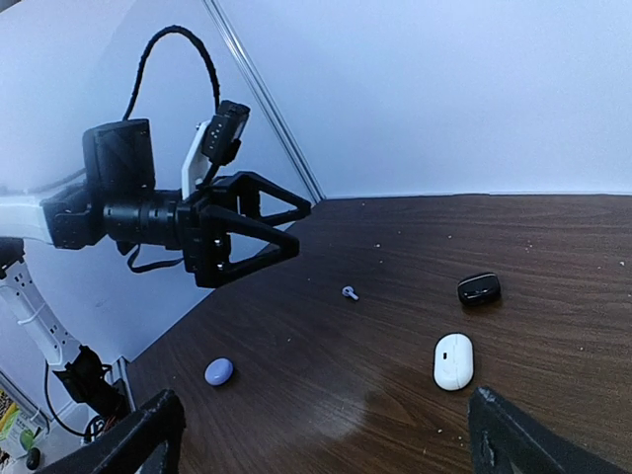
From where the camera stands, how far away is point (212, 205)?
0.249 m

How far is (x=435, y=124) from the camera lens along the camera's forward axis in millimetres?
595

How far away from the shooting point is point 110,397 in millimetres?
493

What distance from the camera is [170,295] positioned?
0.776m

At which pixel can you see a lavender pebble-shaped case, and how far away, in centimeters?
(219, 370), 47.0 centimeters

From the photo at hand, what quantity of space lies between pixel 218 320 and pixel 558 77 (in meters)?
0.750

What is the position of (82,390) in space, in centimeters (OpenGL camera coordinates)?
(-42.2, -27.6, -44.5)

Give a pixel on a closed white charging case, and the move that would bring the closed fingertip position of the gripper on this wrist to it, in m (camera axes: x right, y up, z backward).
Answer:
(453, 360), offset (0.131, -0.071, -0.209)

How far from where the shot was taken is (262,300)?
63.6cm

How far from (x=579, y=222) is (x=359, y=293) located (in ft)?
1.168

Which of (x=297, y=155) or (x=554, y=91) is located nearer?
(x=554, y=91)

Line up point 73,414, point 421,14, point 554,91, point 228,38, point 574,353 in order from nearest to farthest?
1. point 574,353
2. point 554,91
3. point 421,14
4. point 73,414
5. point 228,38

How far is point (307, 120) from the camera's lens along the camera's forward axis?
856 mm

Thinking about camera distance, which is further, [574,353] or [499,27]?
[499,27]

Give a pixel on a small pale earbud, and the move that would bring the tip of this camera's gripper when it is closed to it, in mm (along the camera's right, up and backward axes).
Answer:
(348, 292), offset (41, -35, -422)

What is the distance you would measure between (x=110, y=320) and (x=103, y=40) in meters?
0.694

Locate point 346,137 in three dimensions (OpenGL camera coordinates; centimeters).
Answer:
(6.2, 23.6, -79.4)

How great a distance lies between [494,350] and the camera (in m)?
0.311

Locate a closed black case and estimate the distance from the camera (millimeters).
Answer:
(479,286), 371 millimeters

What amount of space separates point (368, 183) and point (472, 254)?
0.417 meters

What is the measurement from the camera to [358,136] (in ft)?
2.501
